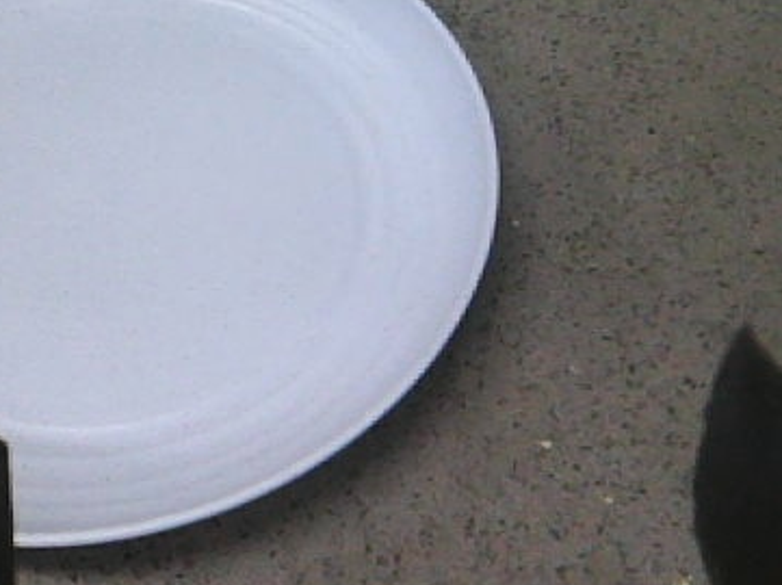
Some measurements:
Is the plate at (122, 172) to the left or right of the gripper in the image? left
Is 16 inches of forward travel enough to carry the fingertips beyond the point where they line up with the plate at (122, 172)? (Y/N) Y
